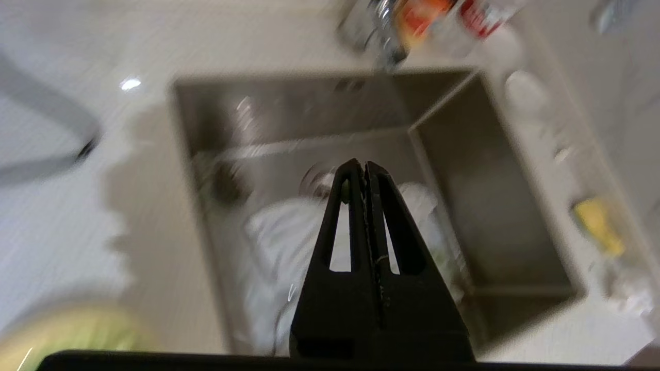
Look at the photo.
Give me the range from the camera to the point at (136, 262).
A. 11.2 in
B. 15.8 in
A
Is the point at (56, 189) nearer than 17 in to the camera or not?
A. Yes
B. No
A
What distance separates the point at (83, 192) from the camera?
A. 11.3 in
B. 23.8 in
A
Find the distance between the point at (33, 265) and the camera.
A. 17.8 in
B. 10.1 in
B
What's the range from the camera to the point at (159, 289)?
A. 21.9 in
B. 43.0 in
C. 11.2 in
C
